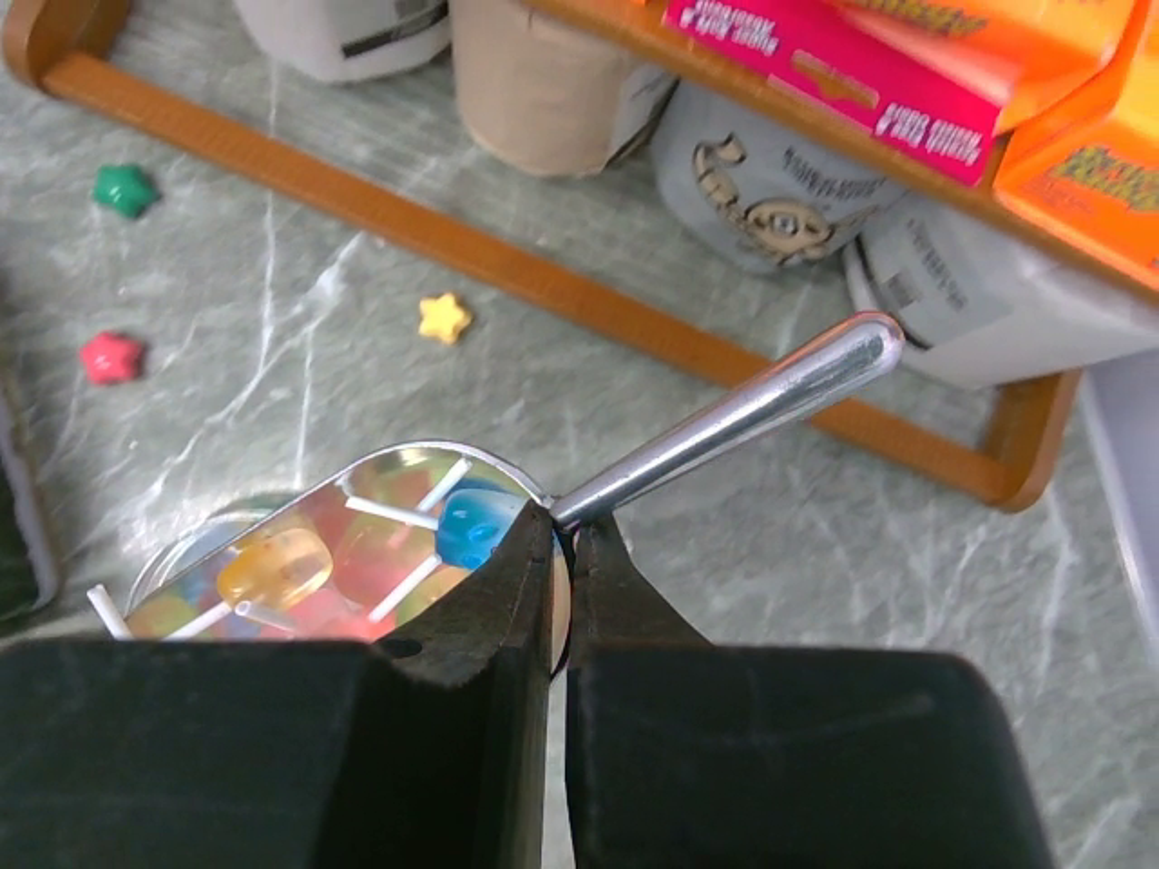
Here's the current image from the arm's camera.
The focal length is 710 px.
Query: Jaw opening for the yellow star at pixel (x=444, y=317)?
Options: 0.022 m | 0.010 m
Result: 0.022 m
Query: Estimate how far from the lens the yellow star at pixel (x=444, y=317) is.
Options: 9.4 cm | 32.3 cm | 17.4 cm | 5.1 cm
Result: 32.3 cm
